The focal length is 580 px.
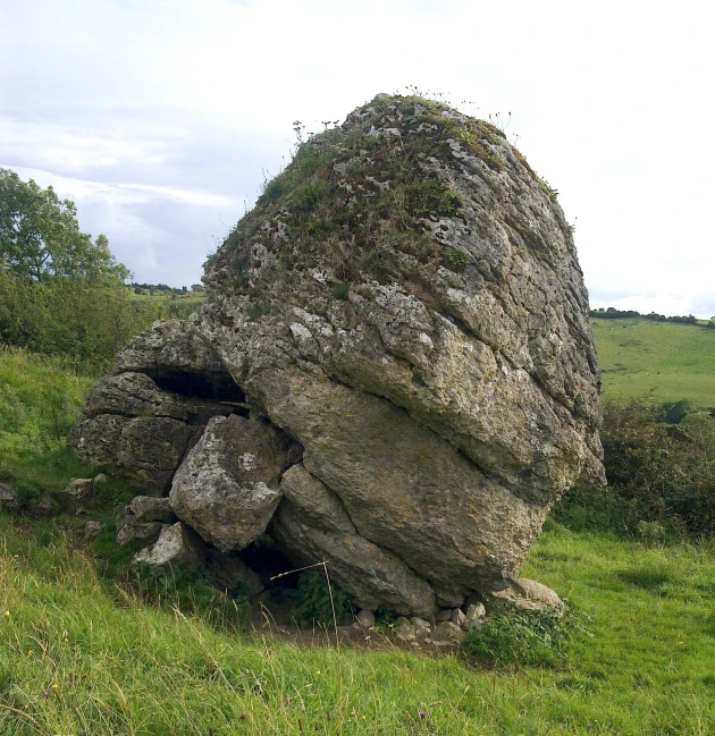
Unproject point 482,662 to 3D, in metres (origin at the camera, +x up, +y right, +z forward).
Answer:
(-4.81, 2.04, 9.40)

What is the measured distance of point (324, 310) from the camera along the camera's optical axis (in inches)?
406

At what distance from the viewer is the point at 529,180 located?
12.3 m

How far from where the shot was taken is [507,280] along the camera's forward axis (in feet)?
34.0

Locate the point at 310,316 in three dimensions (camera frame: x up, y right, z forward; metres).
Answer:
(0.92, -0.85, 10.40)

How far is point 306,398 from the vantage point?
33.6ft

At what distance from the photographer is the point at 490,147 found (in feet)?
38.8

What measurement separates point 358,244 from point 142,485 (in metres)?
6.99

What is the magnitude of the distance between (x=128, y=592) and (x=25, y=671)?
4.32 metres

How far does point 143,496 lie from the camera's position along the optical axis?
11695 millimetres

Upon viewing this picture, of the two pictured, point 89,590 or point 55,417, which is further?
point 55,417

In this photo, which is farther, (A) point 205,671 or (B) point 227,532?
(B) point 227,532

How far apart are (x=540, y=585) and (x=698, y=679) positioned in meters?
3.29

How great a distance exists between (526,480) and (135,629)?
695 centimetres

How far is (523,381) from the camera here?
34.4 feet

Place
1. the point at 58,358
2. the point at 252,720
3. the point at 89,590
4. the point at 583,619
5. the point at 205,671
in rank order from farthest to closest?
the point at 58,358, the point at 583,619, the point at 89,590, the point at 205,671, the point at 252,720

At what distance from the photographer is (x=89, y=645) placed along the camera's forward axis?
6.61m

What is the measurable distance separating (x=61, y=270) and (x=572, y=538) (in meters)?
40.1

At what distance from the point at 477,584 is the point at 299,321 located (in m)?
6.04

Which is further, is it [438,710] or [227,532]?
[227,532]

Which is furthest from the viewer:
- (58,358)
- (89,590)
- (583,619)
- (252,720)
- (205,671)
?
(58,358)

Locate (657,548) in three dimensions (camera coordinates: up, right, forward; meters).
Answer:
(-4.96, 8.25, 15.84)

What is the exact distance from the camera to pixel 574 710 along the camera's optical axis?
301 inches
